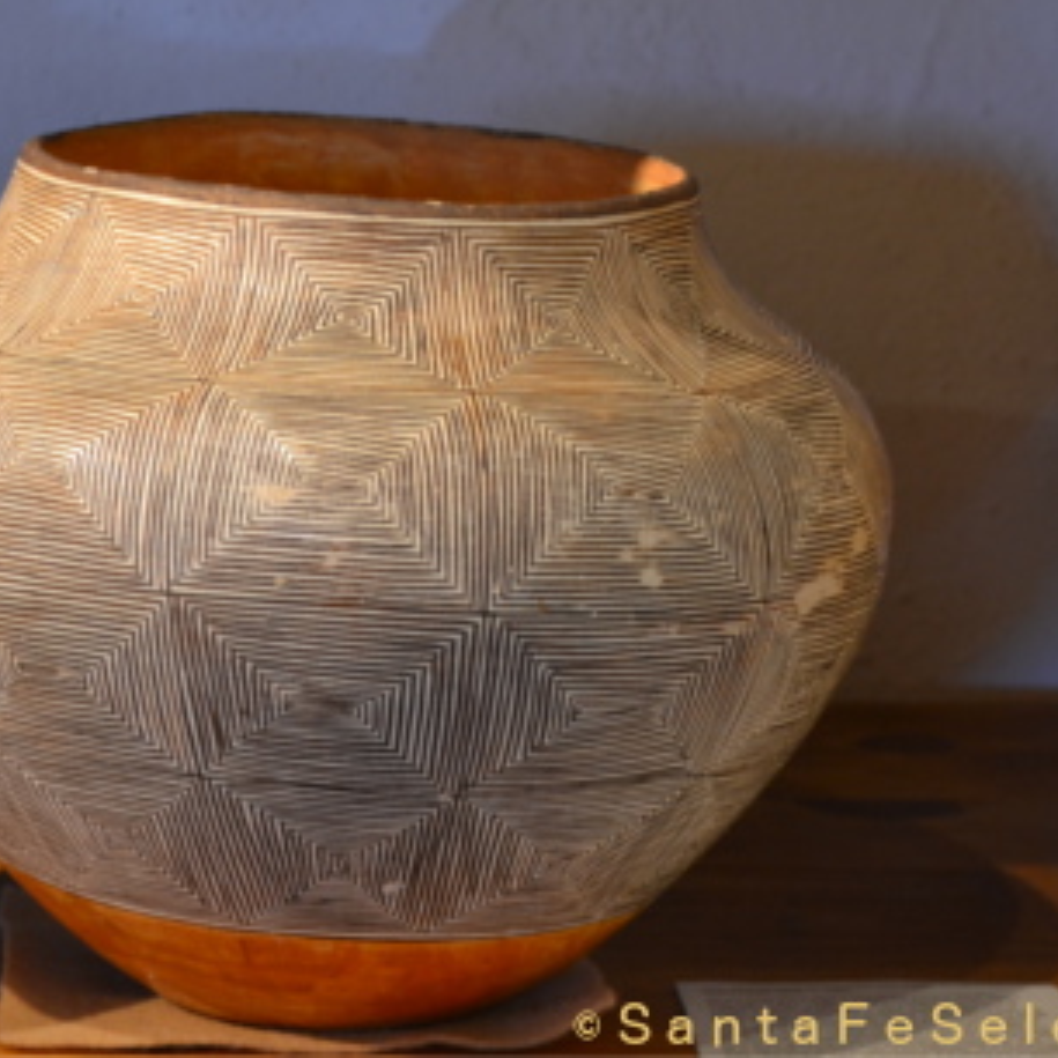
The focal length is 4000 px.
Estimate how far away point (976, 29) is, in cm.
131.2
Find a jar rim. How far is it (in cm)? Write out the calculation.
Pixel: (362, 168)
Edge pixels: (22, 154), (695, 189)
Size in pixels = √((695 − 22)² + (189 − 154)²) = 674 px
Real size ≈ 19.3 cm
Depth = focal length × real size / size in pixels = 4000 × 19.3 / 674 = 114.5 cm
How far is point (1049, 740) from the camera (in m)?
1.325
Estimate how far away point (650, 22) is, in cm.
129.4
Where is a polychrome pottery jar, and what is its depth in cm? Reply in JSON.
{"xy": [338, 553], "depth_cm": 96.6}
